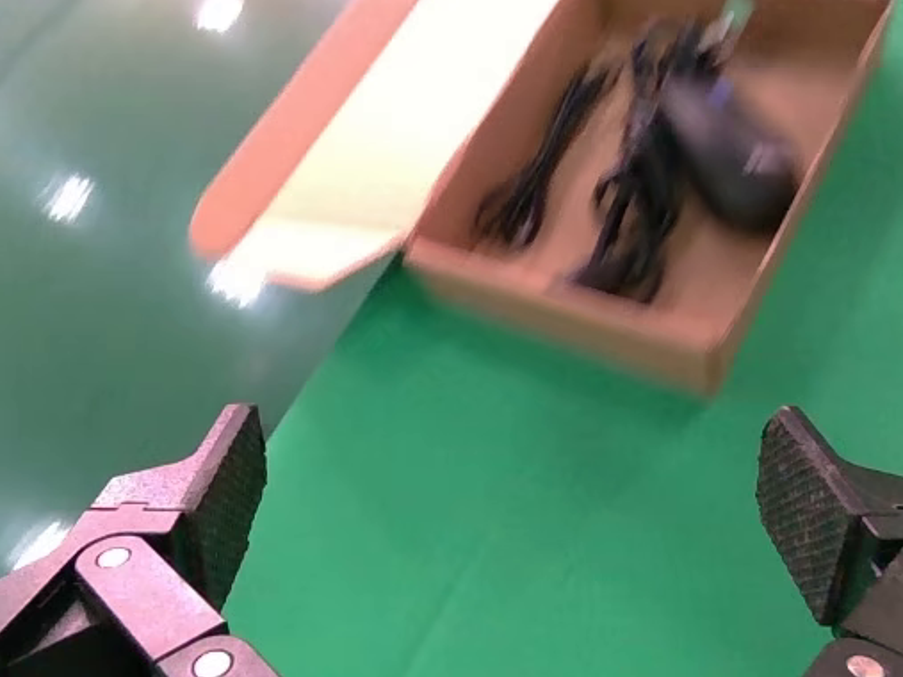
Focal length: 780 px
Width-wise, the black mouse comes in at 4.3 cm.
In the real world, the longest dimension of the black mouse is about 9.8 cm.
